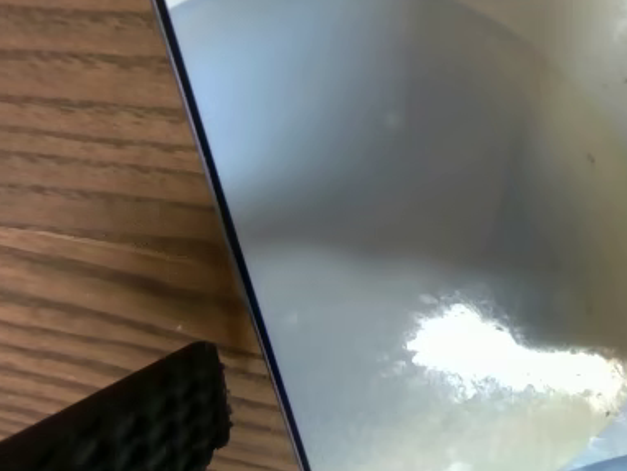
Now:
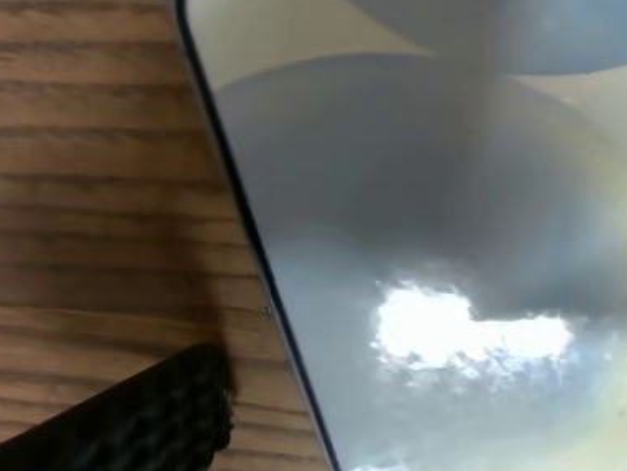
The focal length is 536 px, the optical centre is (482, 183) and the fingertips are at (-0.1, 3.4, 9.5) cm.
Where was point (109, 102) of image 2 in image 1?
[87, 27]
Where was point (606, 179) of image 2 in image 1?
[554, 114]
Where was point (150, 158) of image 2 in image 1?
[122, 83]
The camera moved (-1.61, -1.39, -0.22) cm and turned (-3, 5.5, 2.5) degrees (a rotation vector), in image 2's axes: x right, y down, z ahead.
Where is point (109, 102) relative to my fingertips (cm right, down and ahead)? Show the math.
Match in image 1: (87, 27)
Lens distortion: small
With the camera's turn undone = (87, 27) rotated by (3, -5.5, -2.5) degrees = (-15, 2)
Parallax in x = -15 - 109 = -124 px
Pixels from centre = -15 - 482 = -497 px
Depth = (focal length * move right - pixels from centre * move ahead) / parallax = (536 * (-1.61) - (-497) * (-0.22)) / (-124) = (-862.96 - 109.34) / (-124) = -972.3 / (-124) = 7.8 cm
Right of the camera = (x - centre x) * depth / focal length = (109 - 482) * 7.8 / 536 = -5.4 cm
Down from the camera = (y - centre y) * depth / focal length = (102 - 183) * 7.8 / 536 = -1.2 cm
From the fingertips = (right, down, depth) - fingertips = (-5.4, -1.2, 7.8) - (-0.1, 3.4, 9.5) = (-5.3, -4.6, -1.7) cm
Between the fingers? no
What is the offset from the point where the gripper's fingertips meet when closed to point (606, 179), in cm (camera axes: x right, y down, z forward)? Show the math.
Match in image 1: (554, 114)
Lens distortion: small
With the camera's turn undone = (554, 114) rotated by (3, -5.5, -2.5) degrees = (499, 84)
Parallax in x = 499 - 606 = -107 px
Pixels from centre = 499 - 482 = 17 px
Depth = (focal length * move right - pixels from centre * move ahead) / parallax = (536 * (-1.61) - 17 * (-0.22)) / (-107) = (-862.96 - (-3.74)) / (-107) = -859.22 / (-107) = 8.0 cm
Right of the camera = (x - centre x) * depth / focal length = (606 - 482) * 8.0 / 536 = 1.9 cm
Down from the camera = (y - centre y) * depth / focal length = (179 - 183) * 8.0 / 536 = -0.1 cm
From the fingertips = (right, down, depth) - fingertips = (1.9, -0.1, 8.0) - (-0.1, 3.4, 9.5) = (2.0, -3.5, -1.5) cm
Between the fingers? no
